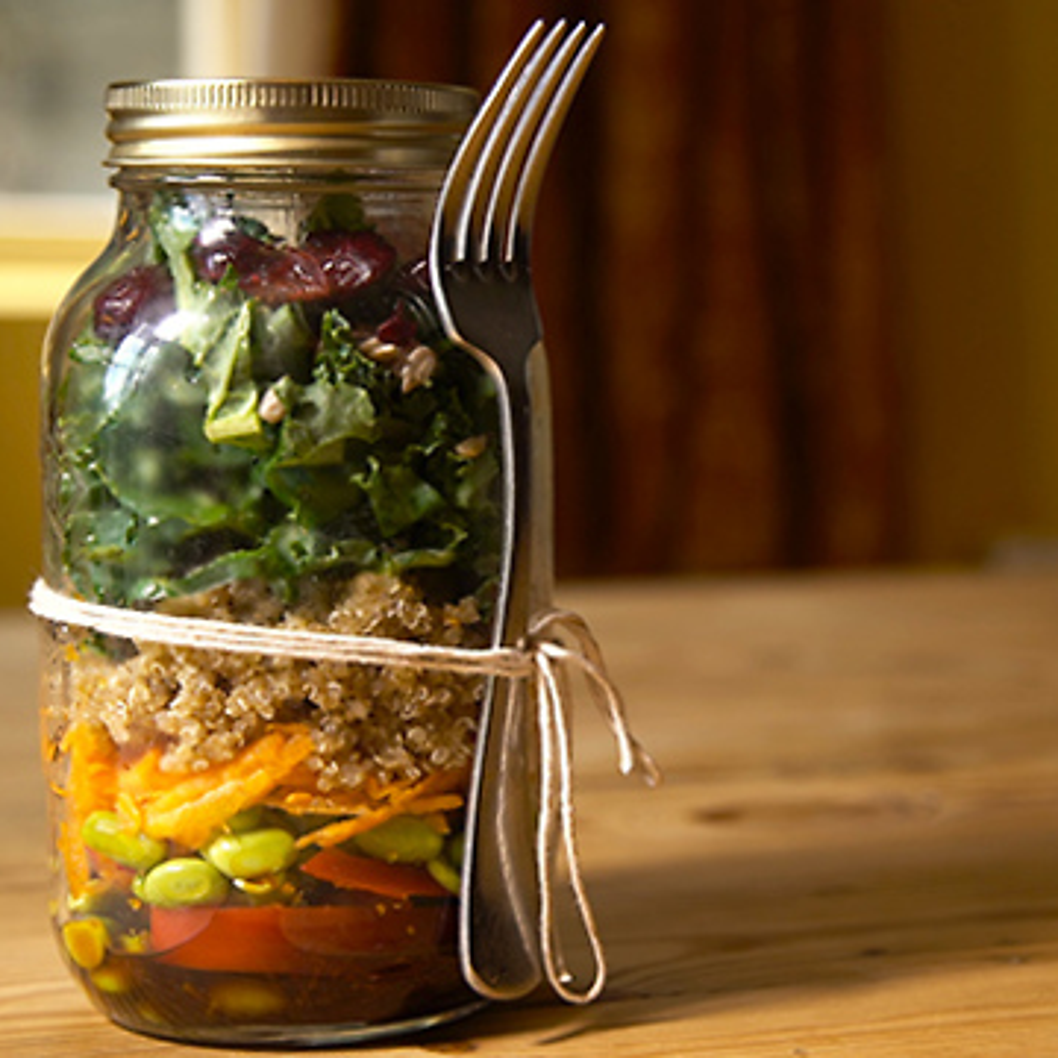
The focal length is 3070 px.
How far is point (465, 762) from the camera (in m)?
0.574
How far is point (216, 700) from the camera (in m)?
0.560
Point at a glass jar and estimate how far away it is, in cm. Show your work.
Location: (263, 515)
Opposite edges: (263, 1035), (271, 83)
Span in pixels = sqrt((271 - 263)^2 + (1035 - 83)^2) = 952 px
Physical span ≈ 17.5 cm
Distance = focal length * physical span / span in pixels = 3070 * 17.5 / 952 = 56.4 cm
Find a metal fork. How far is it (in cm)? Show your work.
Location: (527, 524)
Opposite edges: (501, 991), (536, 30)
Span in pixels = sqrt((536 - 501)^2 + (991 - 30)^2) = 962 px
Physical span ≈ 18.2 cm
Distance = focal length * physical span / span in pixels = 3070 * 18.2 / 962 = 58.1 cm
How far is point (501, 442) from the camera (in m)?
0.570
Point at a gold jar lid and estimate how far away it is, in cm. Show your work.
Location: (286, 124)
Opposite edges: (107, 124), (468, 121)
Span in pixels = sqrt((468 - 107)^2 + (124 - 121)^2) = 361 px
Physical span ≈ 6.7 cm
Distance = focal length * physical span / span in pixels = 3070 * 6.7 / 361 = 57.0 cm
